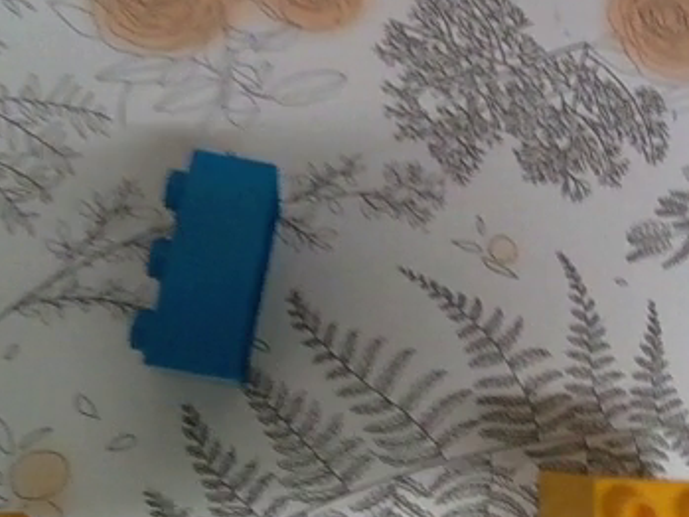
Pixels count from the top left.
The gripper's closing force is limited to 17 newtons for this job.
Question: How far from the camera would you say the blue block at 210,263 is?
Answer: The depth is 16.5 centimeters.

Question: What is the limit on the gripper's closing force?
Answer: The closing force is limited to 17 newtons.

Question: Seen from the camera, which is farther off, point 176,283 or point 382,421?
Answer: point 382,421

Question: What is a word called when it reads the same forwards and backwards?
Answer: A word that reads the same both ways is called a palindrome.

Question: How far is the flowered table at 601,85 from me, looking through this camera?
Answer: The depth is 21.6 centimeters.

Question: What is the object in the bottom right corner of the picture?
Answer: A yellow toy brick

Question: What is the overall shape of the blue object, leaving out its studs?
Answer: A rectangular block

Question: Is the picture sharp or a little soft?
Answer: The picture is a little soft, with fine details slightly blurred.

